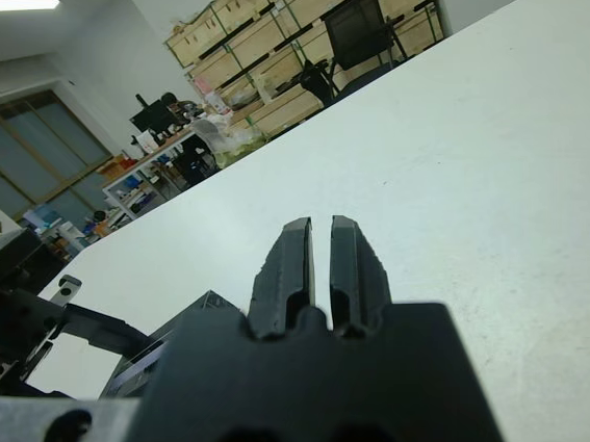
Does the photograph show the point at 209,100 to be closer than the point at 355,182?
No

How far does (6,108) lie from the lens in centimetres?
458.2

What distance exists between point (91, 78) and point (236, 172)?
5.05 metres

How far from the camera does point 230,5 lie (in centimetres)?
272.7

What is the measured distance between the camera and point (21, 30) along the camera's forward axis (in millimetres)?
3774

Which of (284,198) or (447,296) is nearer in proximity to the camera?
(447,296)

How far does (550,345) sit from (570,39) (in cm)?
35.4

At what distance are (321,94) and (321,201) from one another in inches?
89.91

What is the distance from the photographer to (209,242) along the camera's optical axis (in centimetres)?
41.3

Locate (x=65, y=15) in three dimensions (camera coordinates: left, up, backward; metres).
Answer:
(2.679, 2.404, -3.856)

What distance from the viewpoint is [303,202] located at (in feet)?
1.15

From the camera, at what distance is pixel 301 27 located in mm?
2598

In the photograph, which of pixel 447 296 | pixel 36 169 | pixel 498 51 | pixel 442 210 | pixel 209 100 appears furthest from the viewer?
pixel 36 169

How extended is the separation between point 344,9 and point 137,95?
10.297 feet

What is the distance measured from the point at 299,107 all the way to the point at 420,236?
2639 millimetres

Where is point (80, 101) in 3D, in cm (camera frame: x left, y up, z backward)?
(309.3, 172.7, -480.5)

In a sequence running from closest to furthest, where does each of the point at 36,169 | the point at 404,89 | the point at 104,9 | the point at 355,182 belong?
the point at 355,182 < the point at 404,89 < the point at 104,9 < the point at 36,169

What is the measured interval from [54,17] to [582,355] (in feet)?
17.32

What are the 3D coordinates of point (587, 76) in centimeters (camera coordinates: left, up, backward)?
(-23.7, 11.8, -23.3)

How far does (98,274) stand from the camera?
23.70 inches

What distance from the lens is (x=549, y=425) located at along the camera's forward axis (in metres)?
0.09

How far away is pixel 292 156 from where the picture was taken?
0.51 m
